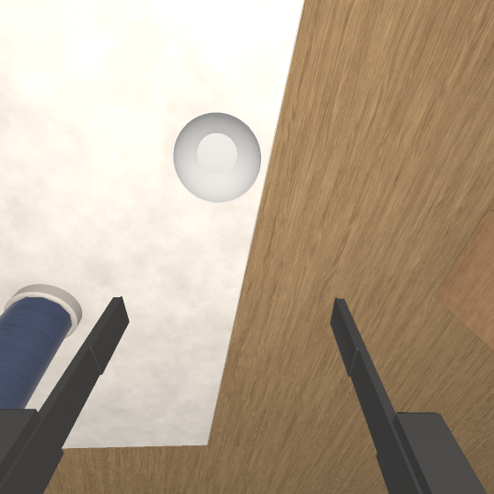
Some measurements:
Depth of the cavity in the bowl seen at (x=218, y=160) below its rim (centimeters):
4
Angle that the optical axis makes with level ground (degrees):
61
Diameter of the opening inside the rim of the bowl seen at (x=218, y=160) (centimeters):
9
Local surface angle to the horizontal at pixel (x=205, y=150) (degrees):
0
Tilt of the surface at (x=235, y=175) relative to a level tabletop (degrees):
47
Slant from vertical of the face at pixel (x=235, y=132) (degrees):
42
